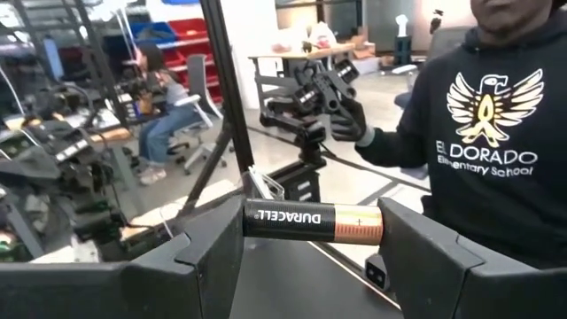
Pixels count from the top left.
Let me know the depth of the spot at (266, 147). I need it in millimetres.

Roughly 3352 mm

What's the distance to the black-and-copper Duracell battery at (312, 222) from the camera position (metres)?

Roughly 0.098 m

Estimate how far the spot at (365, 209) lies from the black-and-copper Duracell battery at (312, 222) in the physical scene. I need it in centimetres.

Roughly 2.0 cm

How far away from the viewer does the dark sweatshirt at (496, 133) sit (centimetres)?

Roughly 64.1 cm

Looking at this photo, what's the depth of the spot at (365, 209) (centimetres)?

Roughly 10.1 cm

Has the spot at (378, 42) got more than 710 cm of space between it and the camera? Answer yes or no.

No

